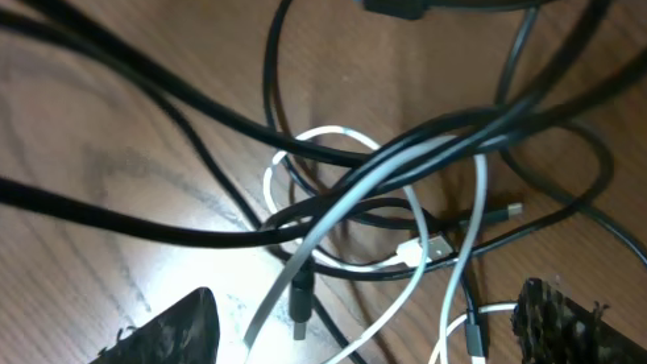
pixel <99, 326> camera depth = 254 millimeters
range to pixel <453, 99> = 229 millimeters
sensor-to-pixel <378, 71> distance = 235 millimeters
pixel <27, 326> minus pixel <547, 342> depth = 186 millimeters
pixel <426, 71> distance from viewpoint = 231 millimeters
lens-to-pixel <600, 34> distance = 220 millimeters
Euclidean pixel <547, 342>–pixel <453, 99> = 176 millimeters
